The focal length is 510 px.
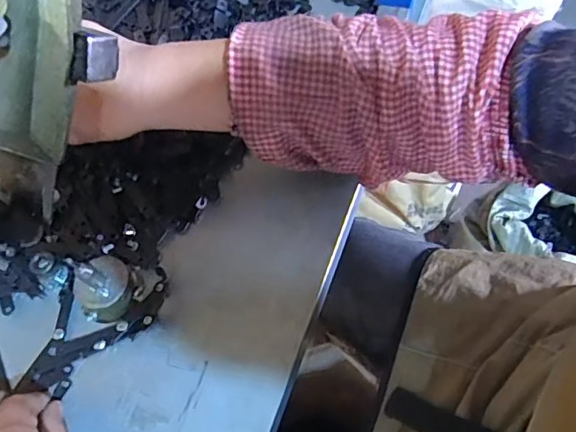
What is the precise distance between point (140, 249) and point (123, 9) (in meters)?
0.240

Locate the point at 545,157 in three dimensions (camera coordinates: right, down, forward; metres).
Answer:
(0.157, -0.036, 0.299)

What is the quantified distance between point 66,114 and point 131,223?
17.1 cm

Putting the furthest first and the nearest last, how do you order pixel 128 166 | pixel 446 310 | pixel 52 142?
pixel 446 310 → pixel 128 166 → pixel 52 142

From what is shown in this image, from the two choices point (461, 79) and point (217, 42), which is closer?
point (461, 79)

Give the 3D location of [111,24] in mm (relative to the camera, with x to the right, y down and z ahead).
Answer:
(-161, -176, 488)

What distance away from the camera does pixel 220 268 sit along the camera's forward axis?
40.2 centimetres

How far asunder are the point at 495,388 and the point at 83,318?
14.98 inches

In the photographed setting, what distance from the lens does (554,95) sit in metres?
0.280

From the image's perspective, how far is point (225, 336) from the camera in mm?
373

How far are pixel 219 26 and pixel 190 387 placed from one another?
0.321 m

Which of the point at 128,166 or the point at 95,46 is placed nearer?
the point at 95,46

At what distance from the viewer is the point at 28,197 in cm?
28.7

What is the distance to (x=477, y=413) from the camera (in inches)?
18.60

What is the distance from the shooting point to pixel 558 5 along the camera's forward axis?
1138mm

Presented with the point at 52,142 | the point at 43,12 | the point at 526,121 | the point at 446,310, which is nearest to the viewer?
the point at 43,12

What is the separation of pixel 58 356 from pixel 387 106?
0.289 meters

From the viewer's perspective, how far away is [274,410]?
1.149 ft

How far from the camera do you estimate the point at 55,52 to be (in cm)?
22.6

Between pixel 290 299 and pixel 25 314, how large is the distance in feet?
0.642

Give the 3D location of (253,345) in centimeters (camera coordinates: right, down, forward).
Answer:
(-2.4, 9.3, 36.7)

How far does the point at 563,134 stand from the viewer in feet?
0.926

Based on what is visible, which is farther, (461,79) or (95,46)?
(461,79)
